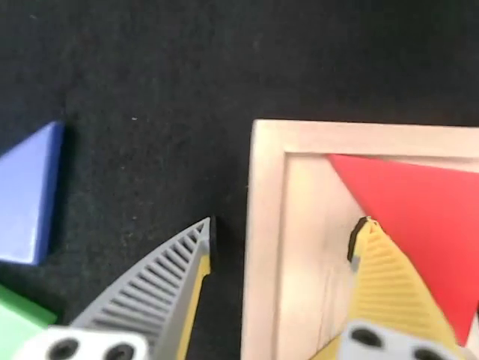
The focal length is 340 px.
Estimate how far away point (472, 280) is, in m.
0.13
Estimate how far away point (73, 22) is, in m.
0.10
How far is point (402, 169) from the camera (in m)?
0.12
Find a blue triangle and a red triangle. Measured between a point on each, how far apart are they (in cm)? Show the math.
Blue triangle: at (30, 195), depth ~ 10.4 cm
Red triangle: at (420, 217), depth ~ 12.1 cm
Difference across the image ~ 12.9 cm
Depth difference = 12.1 - 10.4 = 1.7 cm
Distance = sqrt(difference across the image**2 + depth difference**2) = sqrt(12.9**2 + 1.7**2) = 13.0 cm
